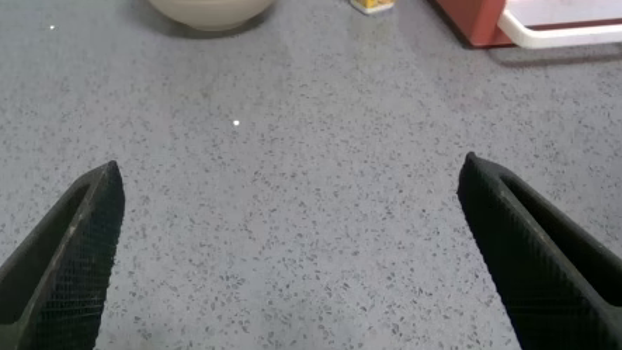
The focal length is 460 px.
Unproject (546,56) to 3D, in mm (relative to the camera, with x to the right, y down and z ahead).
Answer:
(247, -124, 517)

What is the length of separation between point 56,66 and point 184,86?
153mm

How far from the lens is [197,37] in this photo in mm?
525

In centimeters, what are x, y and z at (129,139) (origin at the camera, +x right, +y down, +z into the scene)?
(-16.2, -3.1, 38.9)

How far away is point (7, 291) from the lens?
0.072 metres

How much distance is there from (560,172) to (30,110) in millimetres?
476

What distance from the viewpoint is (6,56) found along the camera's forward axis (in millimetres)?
481

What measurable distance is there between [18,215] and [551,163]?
426 millimetres

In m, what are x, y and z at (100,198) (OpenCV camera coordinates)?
(-0.048, 0.005, 0.099)

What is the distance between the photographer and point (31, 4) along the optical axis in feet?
1.886

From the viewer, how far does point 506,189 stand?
10.7 cm

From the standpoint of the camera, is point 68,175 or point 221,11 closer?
point 68,175

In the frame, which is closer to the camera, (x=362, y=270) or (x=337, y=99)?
(x=362, y=270)

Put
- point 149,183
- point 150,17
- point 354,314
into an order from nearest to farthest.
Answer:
point 354,314 → point 149,183 → point 150,17

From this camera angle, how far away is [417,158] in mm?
392

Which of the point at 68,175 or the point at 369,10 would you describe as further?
the point at 369,10

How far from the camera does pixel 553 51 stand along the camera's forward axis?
52.7 centimetres

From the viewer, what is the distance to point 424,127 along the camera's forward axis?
0.422 m

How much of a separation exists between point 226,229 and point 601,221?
0.272 meters

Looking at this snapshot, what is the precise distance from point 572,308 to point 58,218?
9.9cm

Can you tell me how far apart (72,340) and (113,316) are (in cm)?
21.5

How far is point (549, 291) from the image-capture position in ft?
0.291

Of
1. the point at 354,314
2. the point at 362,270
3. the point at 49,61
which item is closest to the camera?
the point at 354,314
